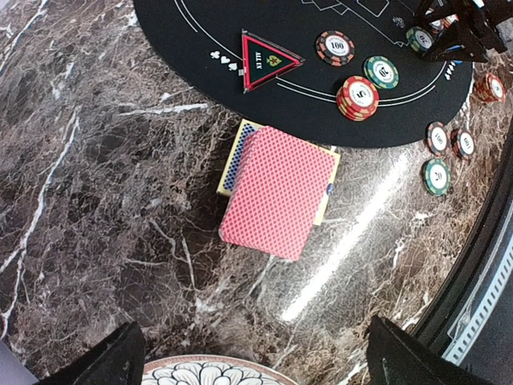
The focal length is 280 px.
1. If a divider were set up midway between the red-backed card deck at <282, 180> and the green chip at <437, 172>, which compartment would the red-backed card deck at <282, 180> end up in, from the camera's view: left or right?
Left
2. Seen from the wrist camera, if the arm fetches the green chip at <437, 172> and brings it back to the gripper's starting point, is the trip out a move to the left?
No
